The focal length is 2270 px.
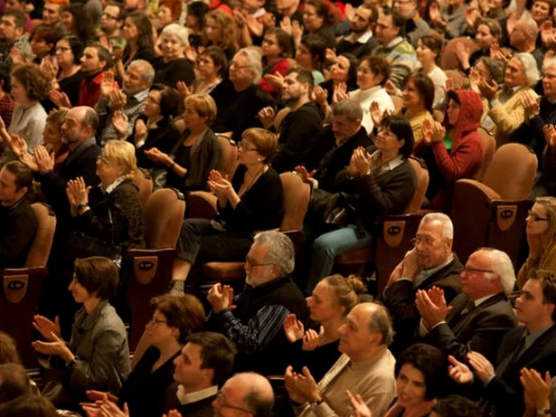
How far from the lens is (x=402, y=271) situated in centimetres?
839

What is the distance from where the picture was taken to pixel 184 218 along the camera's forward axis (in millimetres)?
10506

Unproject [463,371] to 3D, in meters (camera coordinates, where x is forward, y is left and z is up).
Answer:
(6.55, -0.54, -0.47)

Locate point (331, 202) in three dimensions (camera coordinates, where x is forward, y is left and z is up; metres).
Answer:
(10.00, -0.24, 0.03)

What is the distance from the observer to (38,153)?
9.89m

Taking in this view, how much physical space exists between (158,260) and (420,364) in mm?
3043

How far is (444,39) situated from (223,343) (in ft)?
27.3

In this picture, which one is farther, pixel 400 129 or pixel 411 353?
pixel 400 129

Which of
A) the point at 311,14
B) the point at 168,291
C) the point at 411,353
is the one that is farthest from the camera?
the point at 311,14

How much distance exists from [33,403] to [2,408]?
0.51 ft

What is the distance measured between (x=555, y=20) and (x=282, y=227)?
17.8ft

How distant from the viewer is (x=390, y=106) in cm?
1147

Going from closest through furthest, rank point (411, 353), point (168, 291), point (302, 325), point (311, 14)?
point (411, 353) → point (302, 325) → point (168, 291) → point (311, 14)

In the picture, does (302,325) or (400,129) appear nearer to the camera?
(302,325)

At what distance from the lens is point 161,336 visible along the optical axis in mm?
7482

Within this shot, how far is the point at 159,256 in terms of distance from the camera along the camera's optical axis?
9354 mm

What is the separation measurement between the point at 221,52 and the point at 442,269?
193 inches

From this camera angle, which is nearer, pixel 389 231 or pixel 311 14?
pixel 389 231

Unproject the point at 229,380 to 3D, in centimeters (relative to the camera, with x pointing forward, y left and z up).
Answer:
(651, 14, -49)

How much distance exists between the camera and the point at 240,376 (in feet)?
21.3

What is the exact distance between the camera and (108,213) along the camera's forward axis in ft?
30.6

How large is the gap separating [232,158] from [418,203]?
1258 mm

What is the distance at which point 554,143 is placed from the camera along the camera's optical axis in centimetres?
1003
